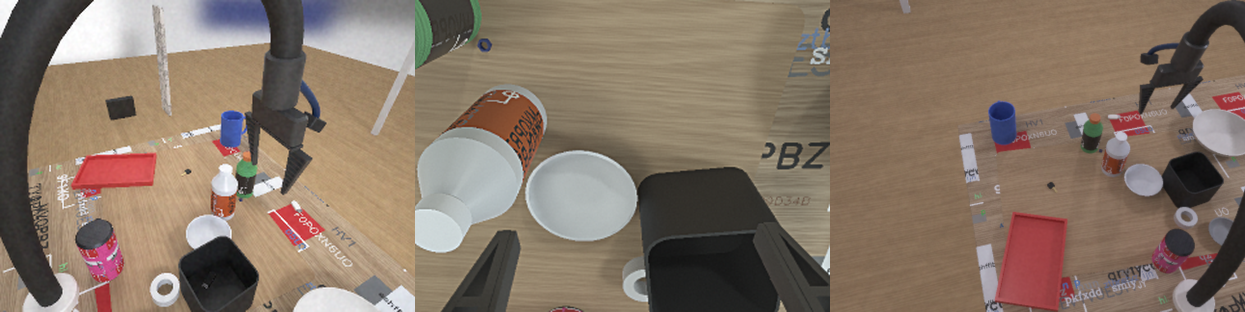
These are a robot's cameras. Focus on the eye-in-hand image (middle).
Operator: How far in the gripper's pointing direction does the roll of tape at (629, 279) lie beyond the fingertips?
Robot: 5.6in
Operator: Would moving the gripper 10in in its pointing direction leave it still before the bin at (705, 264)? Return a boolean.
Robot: false
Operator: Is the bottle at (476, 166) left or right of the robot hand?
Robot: left
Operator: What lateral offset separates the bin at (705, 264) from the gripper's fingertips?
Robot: right: 4.0in
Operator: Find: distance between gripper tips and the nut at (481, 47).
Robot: 8.7in
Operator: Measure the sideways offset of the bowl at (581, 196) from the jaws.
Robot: left: 1.4in
